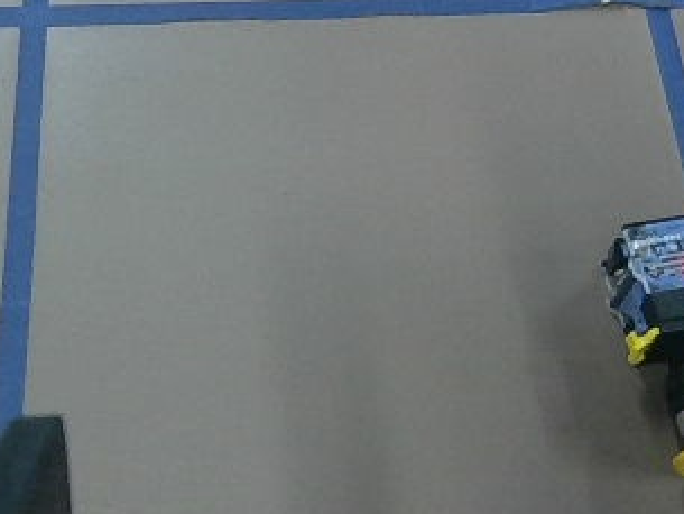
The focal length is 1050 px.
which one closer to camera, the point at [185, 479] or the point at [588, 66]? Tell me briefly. It looks like the point at [185, 479] is nearer.
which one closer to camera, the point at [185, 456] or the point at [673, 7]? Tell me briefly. It looks like the point at [185, 456] is nearer.
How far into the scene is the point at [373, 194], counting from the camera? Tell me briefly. Close to 37 centimetres.
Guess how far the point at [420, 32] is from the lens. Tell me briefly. Roughly 40 centimetres.
